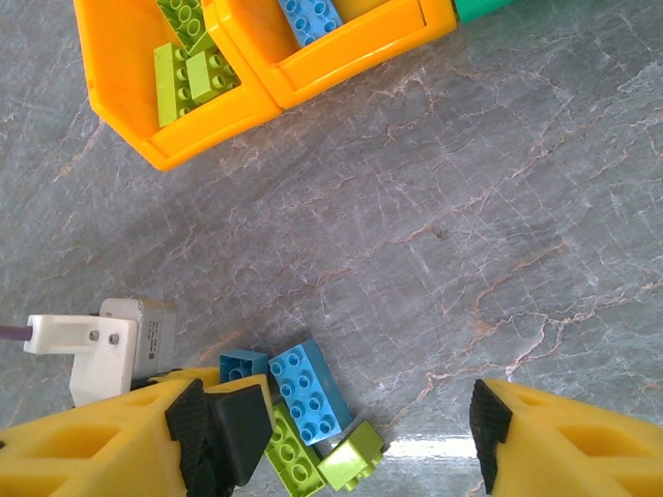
> How do the spot at pixel (116, 187) and the spot at pixel (633, 359) compare, which is closer to the camera?
the spot at pixel (633, 359)
> Estimate the distance from the camera to the spot at pixel (428, 20). In inches, please.
8.7 inches
> Report the depth value at the spot at pixel (548, 273). In inches, please.
9.0 inches
> Give the 3D distance separating the spot at pixel (277, 92) and the spot at pixel (278, 113). In inches, please.
0.7 inches
> Where along the depth axis is the spot at pixel (277, 92), counting from the camera? In inches, please.
10.3 inches
> How far does the camera sit from the spot at pixel (278, 113)? In inches, please.
10.9 inches
> Depth estimate for the spot at pixel (370, 408), please. In inches, please.
10.9 inches
> distance from the spot at pixel (428, 20) to the spot at pixel (116, 187)? In inches, please.
12.6 inches
